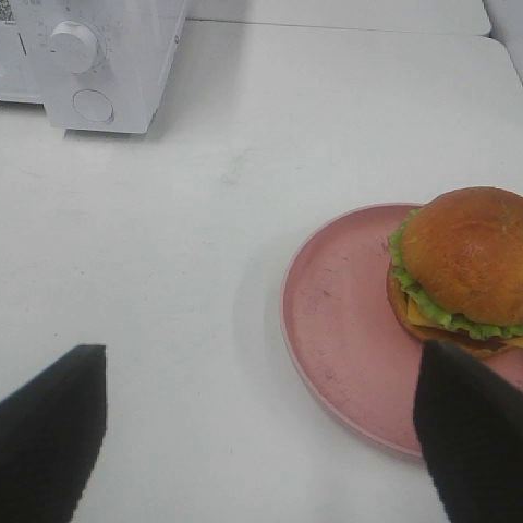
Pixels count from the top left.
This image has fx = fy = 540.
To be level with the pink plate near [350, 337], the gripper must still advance 23.9 centimetres.
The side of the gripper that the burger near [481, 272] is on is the right.
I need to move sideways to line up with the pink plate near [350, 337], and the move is 6.8 centimetres right.
